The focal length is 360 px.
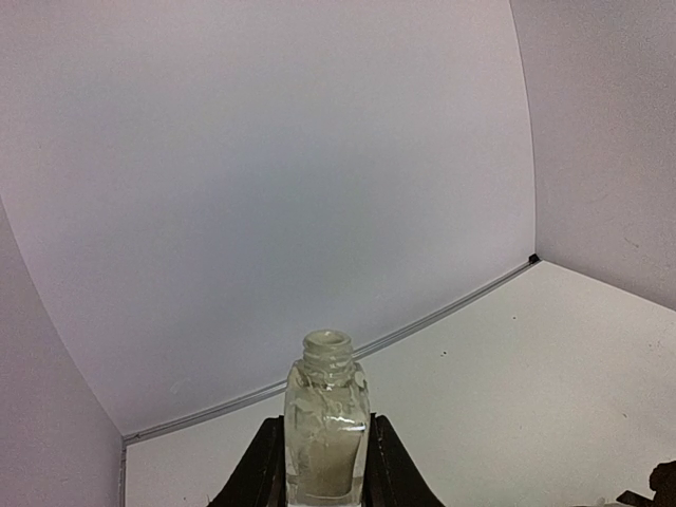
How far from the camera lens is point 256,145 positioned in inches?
22.37

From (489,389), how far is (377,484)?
1.894ft

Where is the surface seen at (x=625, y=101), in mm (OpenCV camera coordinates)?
(635, -309, 543)

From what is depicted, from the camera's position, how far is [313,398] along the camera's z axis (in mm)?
88

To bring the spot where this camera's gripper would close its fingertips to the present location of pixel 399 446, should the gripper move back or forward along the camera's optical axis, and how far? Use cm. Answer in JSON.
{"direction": "back", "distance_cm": 1.8}

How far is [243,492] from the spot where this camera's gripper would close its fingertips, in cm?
3.9

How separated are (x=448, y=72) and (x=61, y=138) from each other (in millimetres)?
739

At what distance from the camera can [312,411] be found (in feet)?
0.281

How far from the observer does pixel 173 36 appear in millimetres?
464

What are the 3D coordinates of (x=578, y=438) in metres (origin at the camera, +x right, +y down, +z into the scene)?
(0.364, 0.280, 0.385)

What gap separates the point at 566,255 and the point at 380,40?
72.7 centimetres

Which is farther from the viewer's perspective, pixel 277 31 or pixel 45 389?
pixel 277 31

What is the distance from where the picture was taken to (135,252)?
0.532 metres

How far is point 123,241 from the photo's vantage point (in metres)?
0.519

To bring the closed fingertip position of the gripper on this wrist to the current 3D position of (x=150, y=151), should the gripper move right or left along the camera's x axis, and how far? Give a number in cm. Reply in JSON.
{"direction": "left", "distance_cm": 27.9}

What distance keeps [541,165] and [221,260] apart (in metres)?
0.825

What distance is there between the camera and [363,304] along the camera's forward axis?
736mm

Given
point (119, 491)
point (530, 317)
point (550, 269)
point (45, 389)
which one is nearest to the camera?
point (45, 389)

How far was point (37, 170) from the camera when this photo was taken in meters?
0.430

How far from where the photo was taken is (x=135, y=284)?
0.544 metres

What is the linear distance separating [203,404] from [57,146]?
54.6cm

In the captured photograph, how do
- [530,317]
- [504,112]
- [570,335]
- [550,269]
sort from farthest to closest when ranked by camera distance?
[550,269] > [504,112] > [530,317] > [570,335]

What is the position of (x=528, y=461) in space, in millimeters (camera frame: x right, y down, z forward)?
(278, 298, 386)

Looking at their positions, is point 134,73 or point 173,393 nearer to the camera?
point 134,73

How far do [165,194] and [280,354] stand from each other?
0.373 meters

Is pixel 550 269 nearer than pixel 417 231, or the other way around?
pixel 417 231

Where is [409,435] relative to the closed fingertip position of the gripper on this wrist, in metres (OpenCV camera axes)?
(0.124, 0.240, 0.401)
